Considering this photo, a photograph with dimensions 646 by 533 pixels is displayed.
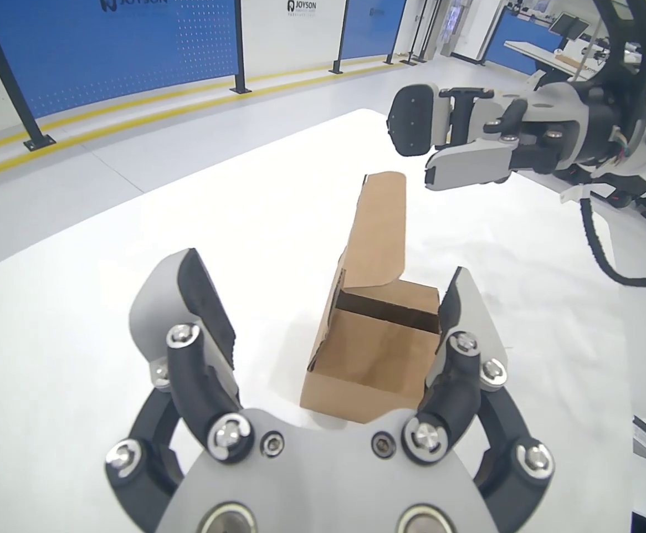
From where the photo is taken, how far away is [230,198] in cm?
35.5

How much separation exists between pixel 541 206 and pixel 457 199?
0.583 ft

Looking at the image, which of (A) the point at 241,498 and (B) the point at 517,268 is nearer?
(A) the point at 241,498

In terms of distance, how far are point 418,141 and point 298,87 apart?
2.750 meters

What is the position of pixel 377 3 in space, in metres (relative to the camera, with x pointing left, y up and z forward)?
(-0.597, 2.967, 2.726)

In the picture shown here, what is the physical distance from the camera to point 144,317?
7.8 cm

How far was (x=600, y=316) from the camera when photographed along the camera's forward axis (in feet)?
1.033

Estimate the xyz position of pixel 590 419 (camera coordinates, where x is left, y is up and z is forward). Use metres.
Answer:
(-0.255, -0.147, 0.229)

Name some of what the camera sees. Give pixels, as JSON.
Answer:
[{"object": "carton", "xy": [375, 347]}]

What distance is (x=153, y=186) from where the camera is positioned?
127.4cm

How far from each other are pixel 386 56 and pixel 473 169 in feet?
15.059

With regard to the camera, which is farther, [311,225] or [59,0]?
[59,0]

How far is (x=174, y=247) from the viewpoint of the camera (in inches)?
11.42

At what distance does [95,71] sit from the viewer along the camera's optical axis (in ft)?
4.533

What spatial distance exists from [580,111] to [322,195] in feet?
0.958

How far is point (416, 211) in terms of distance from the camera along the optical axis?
0.398m

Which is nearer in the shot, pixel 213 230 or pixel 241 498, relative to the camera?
pixel 241 498

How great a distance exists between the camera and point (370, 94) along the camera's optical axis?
2.599 metres
